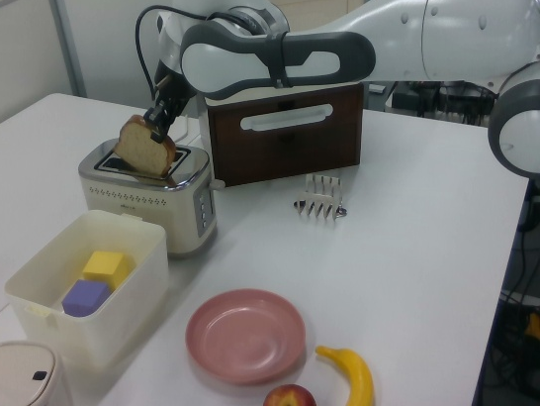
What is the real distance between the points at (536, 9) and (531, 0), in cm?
1.1
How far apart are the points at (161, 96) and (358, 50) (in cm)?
38.0
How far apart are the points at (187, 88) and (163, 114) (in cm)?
8.7
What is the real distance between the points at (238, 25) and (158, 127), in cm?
27.2
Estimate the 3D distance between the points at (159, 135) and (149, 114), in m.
0.08
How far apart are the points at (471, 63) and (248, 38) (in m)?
0.26
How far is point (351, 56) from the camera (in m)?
0.68
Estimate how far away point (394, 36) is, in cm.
67.0
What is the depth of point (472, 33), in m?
0.63
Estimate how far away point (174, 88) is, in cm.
94.0
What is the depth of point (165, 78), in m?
0.94
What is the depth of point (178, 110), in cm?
102.1
